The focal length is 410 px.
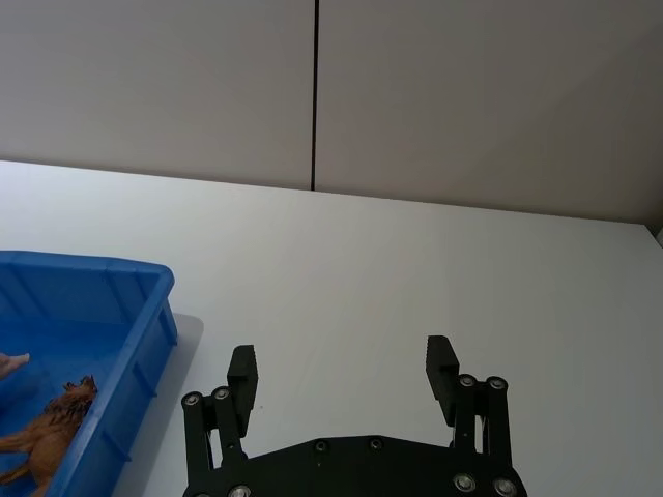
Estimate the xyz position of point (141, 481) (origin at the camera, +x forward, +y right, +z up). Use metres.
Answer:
(0.266, -0.124, -0.154)

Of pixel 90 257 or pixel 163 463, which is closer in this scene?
pixel 163 463

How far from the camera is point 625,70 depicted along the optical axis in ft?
1.29

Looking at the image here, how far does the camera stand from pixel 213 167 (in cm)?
52.8

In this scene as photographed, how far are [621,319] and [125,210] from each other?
1.766 ft

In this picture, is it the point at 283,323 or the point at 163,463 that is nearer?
the point at 163,463

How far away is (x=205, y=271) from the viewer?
412 mm

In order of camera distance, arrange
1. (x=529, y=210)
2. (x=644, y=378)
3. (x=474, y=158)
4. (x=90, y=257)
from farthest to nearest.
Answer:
(x=529, y=210)
(x=474, y=158)
(x=644, y=378)
(x=90, y=257)

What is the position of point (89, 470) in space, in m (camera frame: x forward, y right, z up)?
(0.230, -0.137, -0.126)

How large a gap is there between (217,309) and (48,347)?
138mm

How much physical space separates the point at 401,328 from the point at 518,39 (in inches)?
11.75

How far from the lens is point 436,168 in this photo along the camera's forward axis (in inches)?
19.34

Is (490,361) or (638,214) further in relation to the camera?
(638,214)

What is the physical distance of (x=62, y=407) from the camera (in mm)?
264

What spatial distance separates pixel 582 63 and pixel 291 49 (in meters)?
0.29

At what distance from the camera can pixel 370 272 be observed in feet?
1.38

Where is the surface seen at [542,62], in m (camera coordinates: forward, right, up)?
(0.399, 0.210, 0.184)

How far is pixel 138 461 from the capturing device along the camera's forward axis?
0.905 ft

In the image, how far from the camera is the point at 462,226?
48.2 centimetres

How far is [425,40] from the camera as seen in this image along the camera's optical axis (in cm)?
40.0

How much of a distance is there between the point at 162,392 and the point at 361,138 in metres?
0.34

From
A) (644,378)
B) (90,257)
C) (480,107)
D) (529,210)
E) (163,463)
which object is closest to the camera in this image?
(163,463)

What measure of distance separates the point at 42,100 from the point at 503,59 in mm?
531
